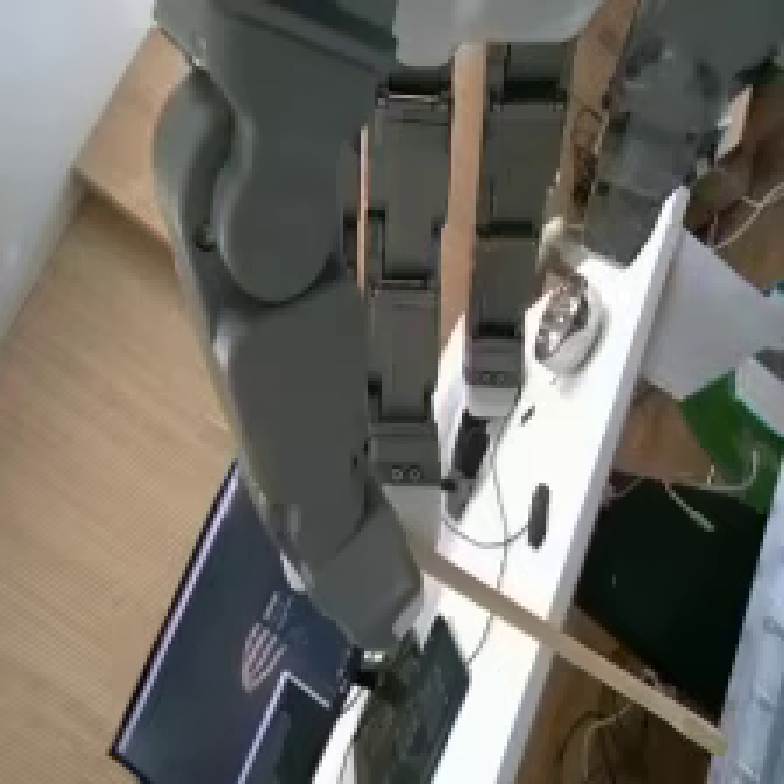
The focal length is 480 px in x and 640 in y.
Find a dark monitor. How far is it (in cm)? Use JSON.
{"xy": [229, 631], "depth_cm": 82.4}
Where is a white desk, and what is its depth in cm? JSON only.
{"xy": [589, 421], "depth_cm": 58.6}
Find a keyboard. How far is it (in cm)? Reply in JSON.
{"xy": [411, 708], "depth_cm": 70.1}
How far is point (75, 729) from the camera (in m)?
2.276
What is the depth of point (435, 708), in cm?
62.7
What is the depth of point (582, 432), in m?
0.591
